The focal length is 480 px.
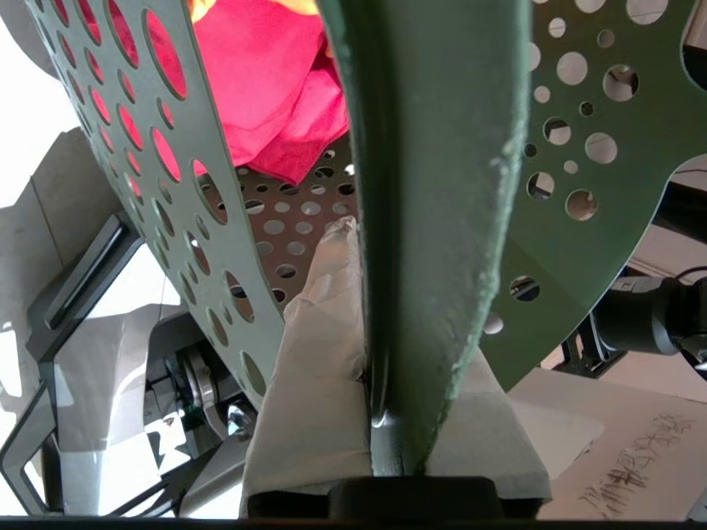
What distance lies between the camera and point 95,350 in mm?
438

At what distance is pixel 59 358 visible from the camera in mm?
413

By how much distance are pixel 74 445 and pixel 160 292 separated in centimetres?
18.4

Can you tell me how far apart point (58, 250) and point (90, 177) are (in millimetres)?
106

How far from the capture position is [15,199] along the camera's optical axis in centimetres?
54.4

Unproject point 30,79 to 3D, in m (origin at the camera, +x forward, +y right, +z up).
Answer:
(0.507, -0.358, 0.206)

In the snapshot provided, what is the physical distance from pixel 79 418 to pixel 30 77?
0.375m

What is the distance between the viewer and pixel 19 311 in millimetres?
594

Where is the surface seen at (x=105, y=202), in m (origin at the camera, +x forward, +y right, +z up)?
(0.608, -0.326, 0.082)

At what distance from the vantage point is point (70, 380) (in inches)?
17.07

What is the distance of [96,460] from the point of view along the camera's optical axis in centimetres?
49.3

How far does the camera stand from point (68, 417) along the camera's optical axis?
44.8cm

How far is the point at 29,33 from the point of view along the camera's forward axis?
0.481m

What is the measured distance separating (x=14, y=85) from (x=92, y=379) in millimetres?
334

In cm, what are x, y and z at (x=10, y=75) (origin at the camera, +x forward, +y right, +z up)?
(49.3, -37.1, 20.6)

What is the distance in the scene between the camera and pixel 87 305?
408 millimetres
